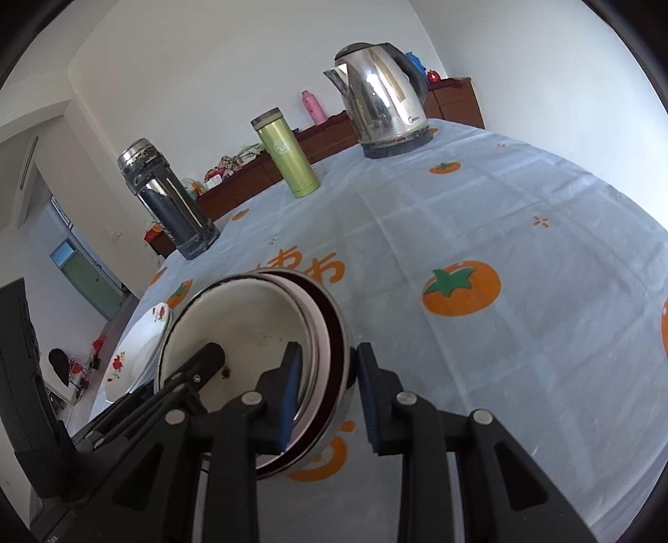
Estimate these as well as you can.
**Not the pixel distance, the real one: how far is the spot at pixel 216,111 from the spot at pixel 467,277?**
Around 2693 millimeters.

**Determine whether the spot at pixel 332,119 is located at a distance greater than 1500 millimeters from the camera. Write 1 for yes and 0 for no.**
1

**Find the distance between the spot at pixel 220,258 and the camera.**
Around 462 millimeters.

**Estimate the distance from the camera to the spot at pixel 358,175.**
The spot at pixel 358,175 sits about 434 millimeters away.

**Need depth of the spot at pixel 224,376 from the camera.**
It's roughly 156 millimeters from the lens.

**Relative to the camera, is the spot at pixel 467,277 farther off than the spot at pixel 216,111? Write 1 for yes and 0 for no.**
0

